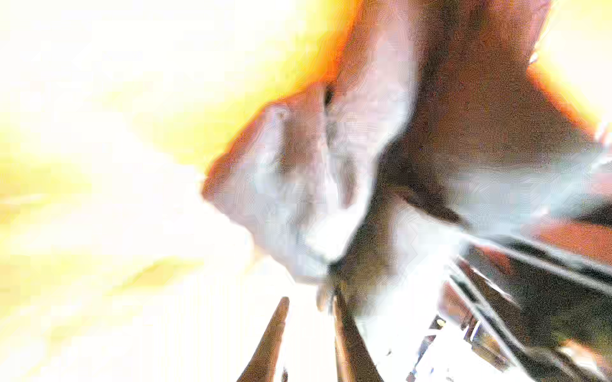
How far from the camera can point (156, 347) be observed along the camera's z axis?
0.261 feet

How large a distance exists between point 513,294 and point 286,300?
6.20 inches

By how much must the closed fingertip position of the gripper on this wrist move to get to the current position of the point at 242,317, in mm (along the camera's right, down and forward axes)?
(-33, 10, 9)

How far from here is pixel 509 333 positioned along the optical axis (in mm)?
134

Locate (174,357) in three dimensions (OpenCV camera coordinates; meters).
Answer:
(-0.054, 0.065, 0.086)

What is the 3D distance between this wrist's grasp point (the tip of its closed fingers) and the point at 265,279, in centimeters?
2.5

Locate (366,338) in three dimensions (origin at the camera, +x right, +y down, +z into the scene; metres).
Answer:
(0.026, 0.066, 0.099)

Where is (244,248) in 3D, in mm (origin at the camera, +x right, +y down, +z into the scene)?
(-27, 25, 92)

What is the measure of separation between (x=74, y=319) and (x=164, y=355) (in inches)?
1.42

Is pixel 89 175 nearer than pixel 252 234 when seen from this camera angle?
Yes

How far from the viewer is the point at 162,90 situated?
5.5 centimetres

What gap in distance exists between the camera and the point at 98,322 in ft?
0.212

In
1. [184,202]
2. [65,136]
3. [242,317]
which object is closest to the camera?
[65,136]

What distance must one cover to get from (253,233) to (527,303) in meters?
0.178

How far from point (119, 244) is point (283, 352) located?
6.5 centimetres

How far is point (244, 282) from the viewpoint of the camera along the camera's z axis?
0.323 feet

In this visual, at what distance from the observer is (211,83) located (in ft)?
0.203

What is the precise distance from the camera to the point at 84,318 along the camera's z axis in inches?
2.43

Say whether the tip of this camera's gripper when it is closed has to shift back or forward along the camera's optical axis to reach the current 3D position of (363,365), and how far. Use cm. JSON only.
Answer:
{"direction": "back", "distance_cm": 3.3}

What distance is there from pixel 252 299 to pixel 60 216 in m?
0.078

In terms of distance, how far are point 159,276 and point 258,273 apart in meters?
0.042

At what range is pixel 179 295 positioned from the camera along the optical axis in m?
0.079

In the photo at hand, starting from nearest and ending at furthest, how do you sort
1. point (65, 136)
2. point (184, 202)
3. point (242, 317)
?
point (65, 136) < point (184, 202) < point (242, 317)

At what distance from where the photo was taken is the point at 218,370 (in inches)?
4.14

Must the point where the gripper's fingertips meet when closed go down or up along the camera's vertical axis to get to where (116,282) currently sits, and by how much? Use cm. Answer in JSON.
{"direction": "up", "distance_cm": 2.3}

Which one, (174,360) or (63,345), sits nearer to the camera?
(63,345)

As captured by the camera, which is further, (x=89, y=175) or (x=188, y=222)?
(x=188, y=222)
